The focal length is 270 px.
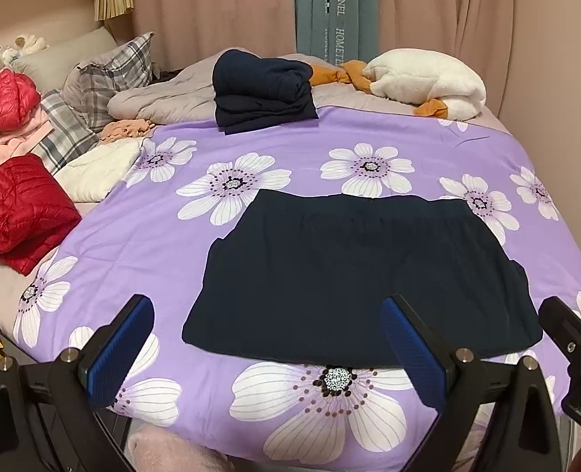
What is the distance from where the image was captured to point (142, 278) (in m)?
0.41

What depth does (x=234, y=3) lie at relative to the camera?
102.4 centimetres

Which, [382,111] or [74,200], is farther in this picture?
[382,111]

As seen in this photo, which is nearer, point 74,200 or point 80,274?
point 80,274

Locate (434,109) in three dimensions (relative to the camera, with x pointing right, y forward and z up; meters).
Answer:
(0.500, 0.759, 0.417)

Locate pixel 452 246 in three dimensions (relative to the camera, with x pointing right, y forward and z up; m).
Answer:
(0.270, 0.395, -0.020)

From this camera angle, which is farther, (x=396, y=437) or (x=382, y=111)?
(x=382, y=111)

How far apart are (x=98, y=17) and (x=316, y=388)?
1.97m

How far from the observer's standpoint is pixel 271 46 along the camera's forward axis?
3.989 ft

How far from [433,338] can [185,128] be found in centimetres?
89.8

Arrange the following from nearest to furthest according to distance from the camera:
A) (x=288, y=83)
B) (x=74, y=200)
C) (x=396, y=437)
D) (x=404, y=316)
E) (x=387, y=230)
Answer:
1. (x=404, y=316)
2. (x=396, y=437)
3. (x=387, y=230)
4. (x=74, y=200)
5. (x=288, y=83)

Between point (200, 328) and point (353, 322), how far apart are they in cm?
19.6

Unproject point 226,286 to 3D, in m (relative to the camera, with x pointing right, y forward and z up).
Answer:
(-0.085, 0.357, -0.069)

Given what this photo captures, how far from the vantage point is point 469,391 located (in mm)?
53

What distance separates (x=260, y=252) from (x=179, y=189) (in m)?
0.30

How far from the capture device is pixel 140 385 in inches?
11.02

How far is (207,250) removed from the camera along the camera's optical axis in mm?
458

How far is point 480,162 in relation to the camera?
663 millimetres

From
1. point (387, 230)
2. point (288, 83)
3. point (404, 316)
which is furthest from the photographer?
point (288, 83)

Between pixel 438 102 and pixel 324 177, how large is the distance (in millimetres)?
569

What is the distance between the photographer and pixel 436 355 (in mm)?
71

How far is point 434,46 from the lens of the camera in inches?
41.56

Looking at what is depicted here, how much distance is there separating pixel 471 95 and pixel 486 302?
796 millimetres
